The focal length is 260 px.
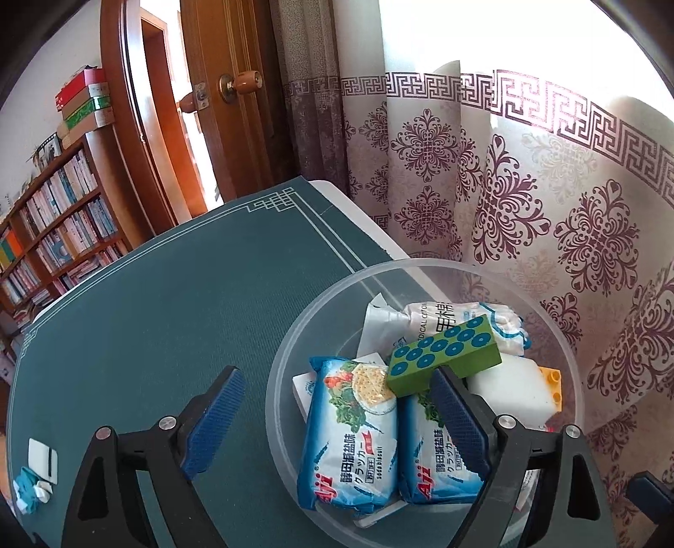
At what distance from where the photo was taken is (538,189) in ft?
0.572

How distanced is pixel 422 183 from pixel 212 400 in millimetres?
499

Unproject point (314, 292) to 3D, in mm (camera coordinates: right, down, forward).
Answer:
(-24, -4, 251)

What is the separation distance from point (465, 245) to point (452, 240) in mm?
47

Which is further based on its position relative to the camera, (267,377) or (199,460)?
(267,377)

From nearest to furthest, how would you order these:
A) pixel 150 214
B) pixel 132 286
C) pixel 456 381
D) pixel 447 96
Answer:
pixel 456 381 < pixel 132 286 < pixel 447 96 < pixel 150 214

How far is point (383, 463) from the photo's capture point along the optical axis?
0.101m

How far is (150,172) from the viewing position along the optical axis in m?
0.896

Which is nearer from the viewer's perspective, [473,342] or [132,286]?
[473,342]

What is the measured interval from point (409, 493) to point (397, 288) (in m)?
0.160

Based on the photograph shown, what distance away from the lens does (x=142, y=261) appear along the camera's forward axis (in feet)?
1.073

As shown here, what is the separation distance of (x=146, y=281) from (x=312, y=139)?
1.998 feet

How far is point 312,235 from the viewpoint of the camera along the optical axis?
0.314 metres

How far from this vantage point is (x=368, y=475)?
9.6 centimetres

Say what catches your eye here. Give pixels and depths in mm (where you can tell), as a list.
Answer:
- patterned curtain (548,211): 183 mm
- dark green mat (169,295): 268 mm
- cotton pack (447,316): 160 mm
- clear plastic bowl (278,380)

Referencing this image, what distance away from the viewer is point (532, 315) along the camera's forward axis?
0.173 m

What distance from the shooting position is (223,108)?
1.226ft

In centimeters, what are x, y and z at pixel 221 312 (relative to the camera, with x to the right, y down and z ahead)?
(-12.0, 1.6, 24.4)
